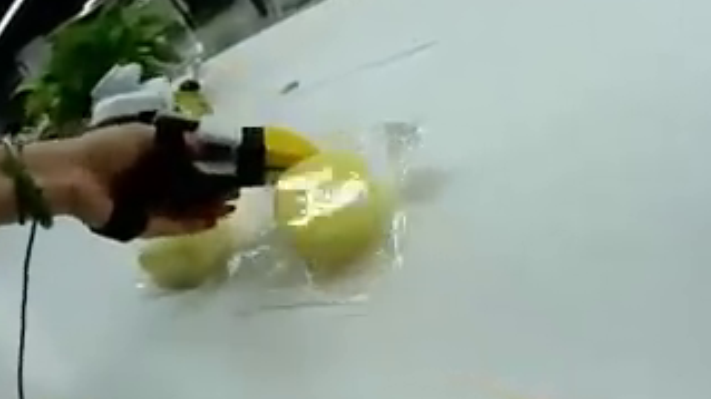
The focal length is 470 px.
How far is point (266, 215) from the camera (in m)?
0.45
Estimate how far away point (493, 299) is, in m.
0.24
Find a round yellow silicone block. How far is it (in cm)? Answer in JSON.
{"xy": [333, 210], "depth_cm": 32.2}
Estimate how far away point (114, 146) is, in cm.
32.2
